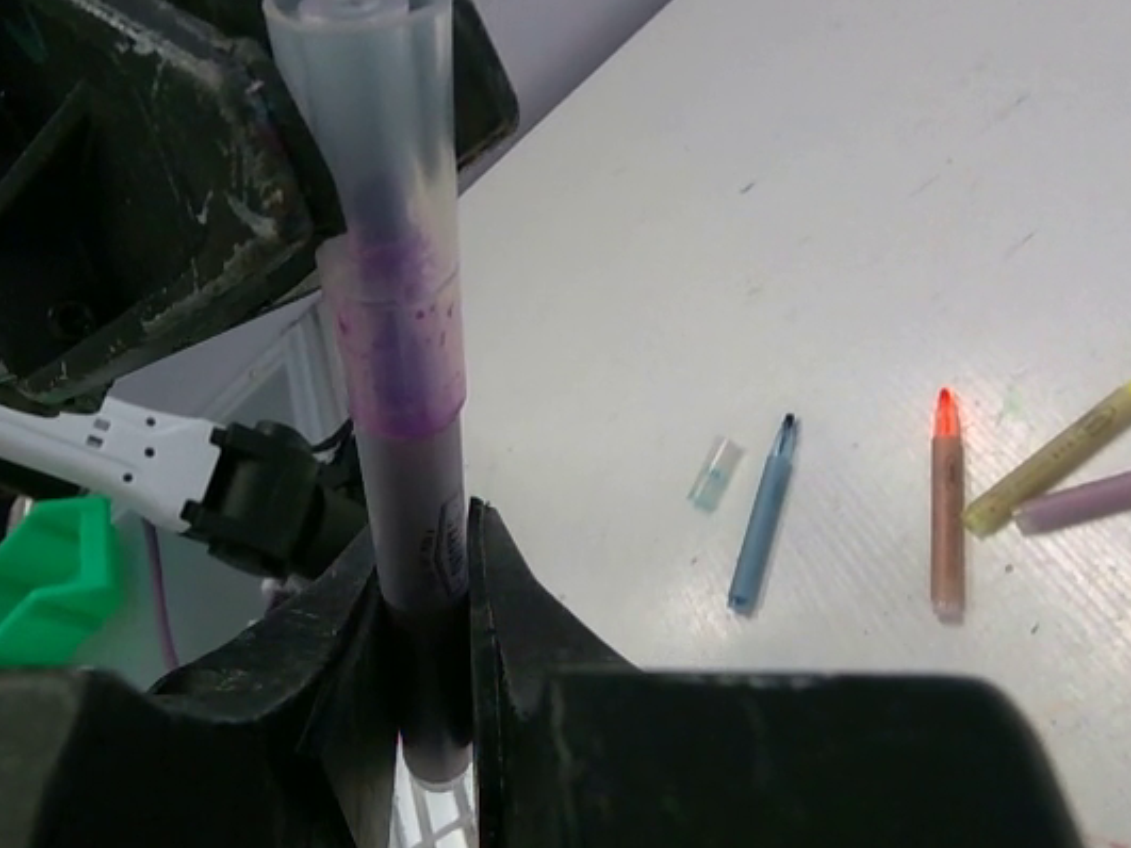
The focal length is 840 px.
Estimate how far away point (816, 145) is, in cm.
50.7
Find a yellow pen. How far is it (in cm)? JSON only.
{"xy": [1027, 486], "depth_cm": 35.1}
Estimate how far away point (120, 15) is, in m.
0.07
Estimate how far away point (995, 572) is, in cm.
35.0
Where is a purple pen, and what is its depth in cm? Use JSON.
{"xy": [1102, 497], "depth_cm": 33.4}
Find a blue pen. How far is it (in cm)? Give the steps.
Location: (746, 580)
Endpoints: (740, 611), (790, 413)
Size in the image = √((790 − 740)² + (611 − 413)²) = 204 px
Actual size ≈ 10.6 cm
Depth = focal length × actual size / size in the image = 840 × 10.6 / 204 = 43.6 cm
